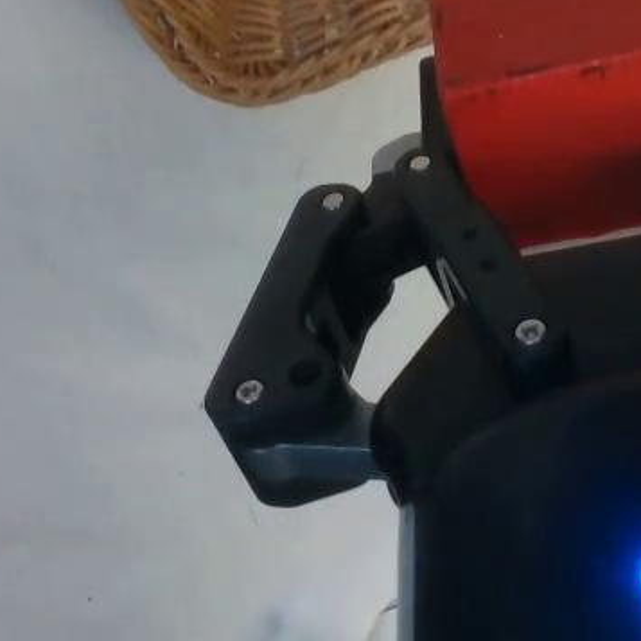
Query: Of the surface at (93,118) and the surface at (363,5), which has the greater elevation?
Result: The surface at (363,5)
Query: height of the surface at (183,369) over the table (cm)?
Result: 0.0cm
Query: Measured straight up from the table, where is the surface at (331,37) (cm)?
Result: 5.9cm
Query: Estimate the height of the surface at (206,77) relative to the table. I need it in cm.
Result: 6.6cm
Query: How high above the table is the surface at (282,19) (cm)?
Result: 4.2cm
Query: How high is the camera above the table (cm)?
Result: 41.0cm
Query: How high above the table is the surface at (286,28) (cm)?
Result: 4.7cm
